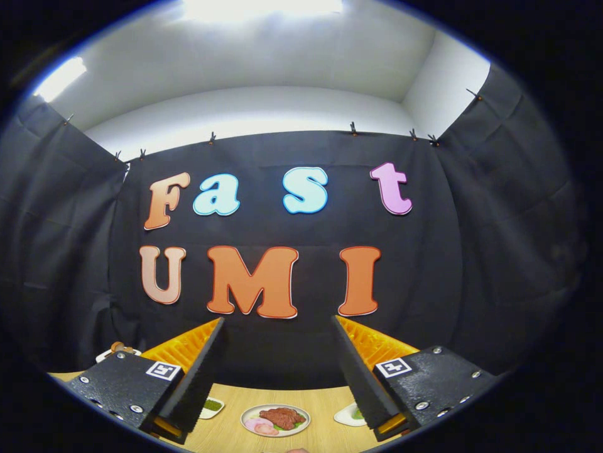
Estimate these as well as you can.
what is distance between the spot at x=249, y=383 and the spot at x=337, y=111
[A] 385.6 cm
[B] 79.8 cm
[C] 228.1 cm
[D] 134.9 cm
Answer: [C]
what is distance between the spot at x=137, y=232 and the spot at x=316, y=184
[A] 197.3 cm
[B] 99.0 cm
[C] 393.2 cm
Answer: [B]
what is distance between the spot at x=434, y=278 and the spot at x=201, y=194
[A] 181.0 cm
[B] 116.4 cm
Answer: [B]
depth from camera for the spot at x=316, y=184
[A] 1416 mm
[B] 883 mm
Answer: [B]
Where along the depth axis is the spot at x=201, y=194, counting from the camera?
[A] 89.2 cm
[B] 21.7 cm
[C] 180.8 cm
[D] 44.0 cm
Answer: [A]
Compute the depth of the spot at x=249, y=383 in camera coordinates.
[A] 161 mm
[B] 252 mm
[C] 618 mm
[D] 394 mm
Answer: [C]
